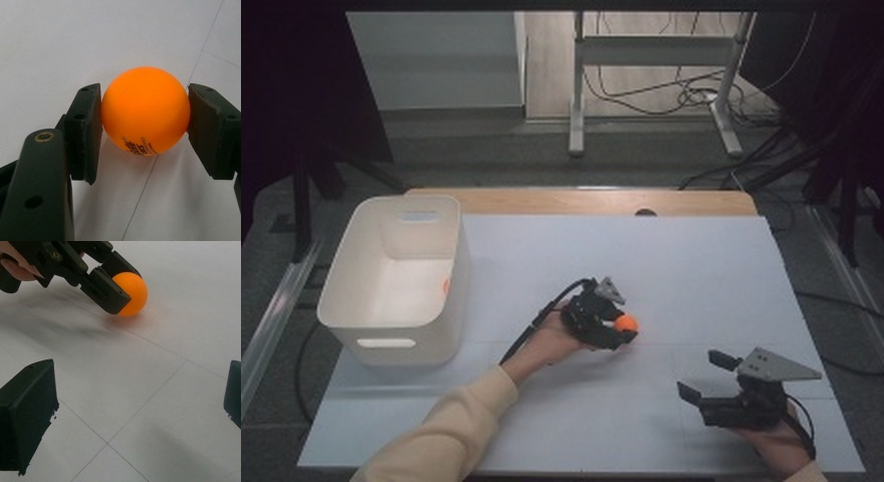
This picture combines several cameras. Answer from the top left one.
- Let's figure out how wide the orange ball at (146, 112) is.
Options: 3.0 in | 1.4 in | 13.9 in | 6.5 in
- 1.4 in
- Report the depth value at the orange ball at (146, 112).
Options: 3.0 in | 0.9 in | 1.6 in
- 3.0 in
